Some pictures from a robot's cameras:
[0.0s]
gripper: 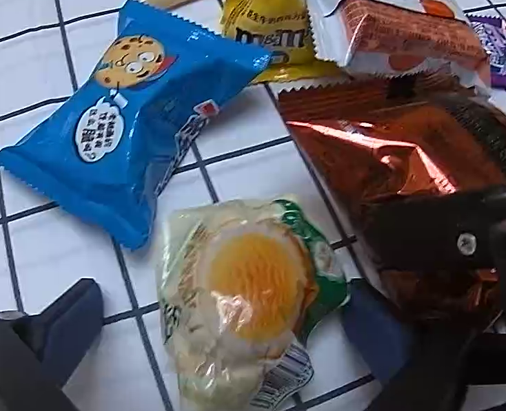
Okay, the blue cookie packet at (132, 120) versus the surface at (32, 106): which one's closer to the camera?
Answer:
blue cookie packet at (132, 120)
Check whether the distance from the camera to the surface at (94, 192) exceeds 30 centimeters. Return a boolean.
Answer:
False
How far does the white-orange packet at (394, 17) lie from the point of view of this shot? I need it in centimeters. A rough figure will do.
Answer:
19
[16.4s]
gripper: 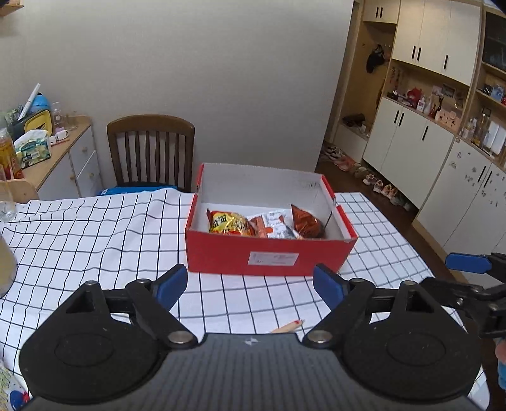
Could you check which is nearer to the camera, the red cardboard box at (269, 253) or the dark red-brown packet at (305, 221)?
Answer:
red cardboard box
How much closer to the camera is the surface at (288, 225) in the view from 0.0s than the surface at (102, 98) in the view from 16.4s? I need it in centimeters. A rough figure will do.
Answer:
73
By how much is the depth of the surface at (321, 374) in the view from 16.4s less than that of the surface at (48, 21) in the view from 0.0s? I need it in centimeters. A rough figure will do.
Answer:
18
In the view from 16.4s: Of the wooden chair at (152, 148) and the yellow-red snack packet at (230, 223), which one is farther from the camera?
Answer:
wooden chair
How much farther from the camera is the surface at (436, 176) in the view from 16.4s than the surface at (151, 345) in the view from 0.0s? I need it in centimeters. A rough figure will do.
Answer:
145
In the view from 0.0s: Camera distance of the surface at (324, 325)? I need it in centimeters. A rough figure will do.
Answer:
17
